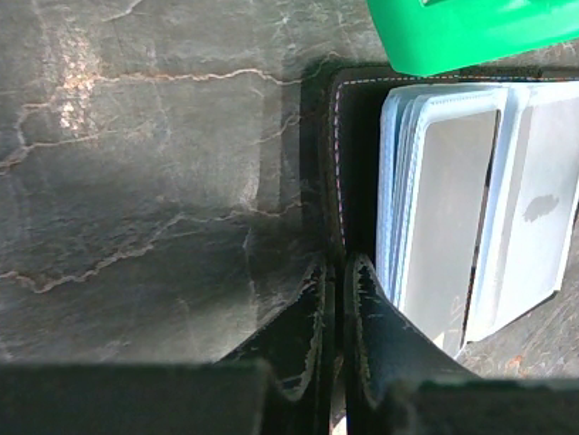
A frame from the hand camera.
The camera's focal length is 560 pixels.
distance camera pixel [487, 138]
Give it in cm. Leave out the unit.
16.0
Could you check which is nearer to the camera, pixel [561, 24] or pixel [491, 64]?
pixel [561, 24]
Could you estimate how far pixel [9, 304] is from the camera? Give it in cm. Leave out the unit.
10.8
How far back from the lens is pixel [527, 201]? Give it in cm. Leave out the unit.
19.0
